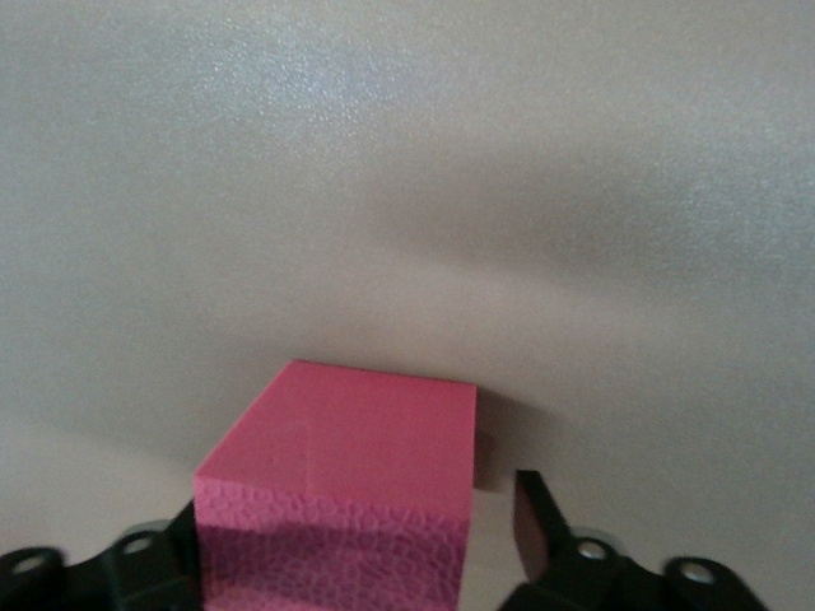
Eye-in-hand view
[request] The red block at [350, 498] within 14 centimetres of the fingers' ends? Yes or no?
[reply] yes
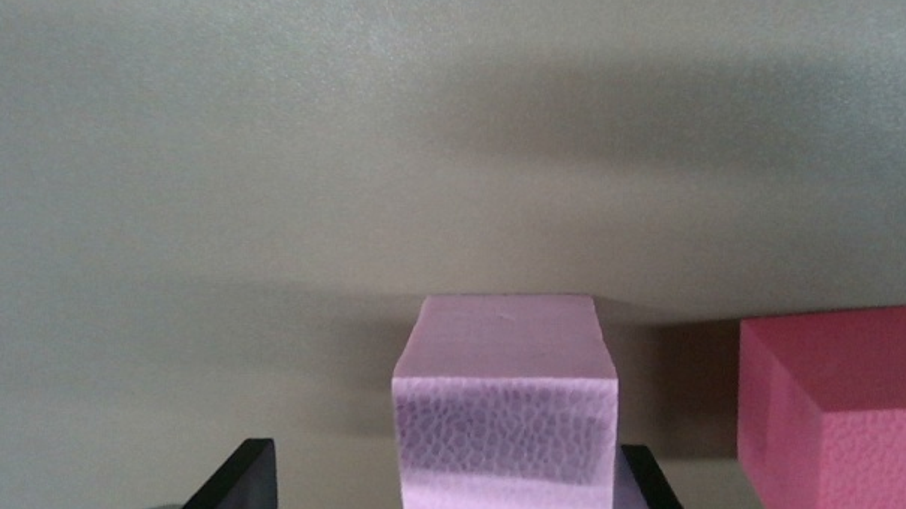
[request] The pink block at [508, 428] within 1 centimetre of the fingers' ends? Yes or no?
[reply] no
